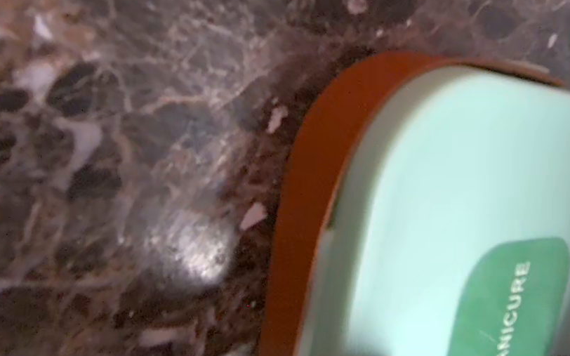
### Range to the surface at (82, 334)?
The surface at (82, 334) appears at a camera distance of 9.4 cm.

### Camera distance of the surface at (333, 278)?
The camera sees the surface at (333, 278) at a depth of 8.4 cm.

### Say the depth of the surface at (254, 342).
The surface at (254, 342) has a depth from the camera of 11.2 cm.

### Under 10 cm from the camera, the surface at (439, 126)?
Yes

